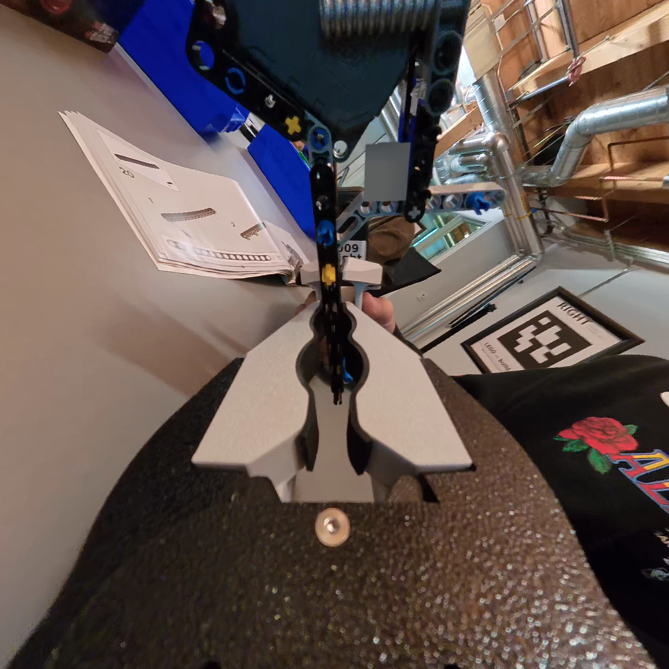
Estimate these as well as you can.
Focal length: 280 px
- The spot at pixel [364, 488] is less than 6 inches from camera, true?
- No.
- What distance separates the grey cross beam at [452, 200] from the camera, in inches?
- 4.1 inches.
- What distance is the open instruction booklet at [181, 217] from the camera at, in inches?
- 9.2 inches.
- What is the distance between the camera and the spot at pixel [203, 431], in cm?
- 7.1 centimetres.
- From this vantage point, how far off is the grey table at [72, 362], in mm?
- 107 millimetres.
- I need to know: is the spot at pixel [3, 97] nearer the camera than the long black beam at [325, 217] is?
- No.
